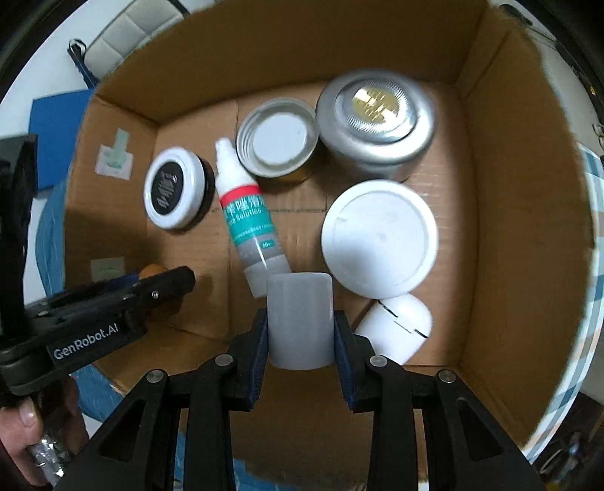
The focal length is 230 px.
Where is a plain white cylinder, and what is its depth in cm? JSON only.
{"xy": [298, 299], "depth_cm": 9.9}
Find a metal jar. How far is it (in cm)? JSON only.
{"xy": [376, 120], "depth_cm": 9.6}
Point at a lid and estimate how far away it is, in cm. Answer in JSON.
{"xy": [380, 232], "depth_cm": 11.3}
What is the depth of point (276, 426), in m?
0.102
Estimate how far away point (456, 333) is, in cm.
13.9
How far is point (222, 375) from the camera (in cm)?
6.8
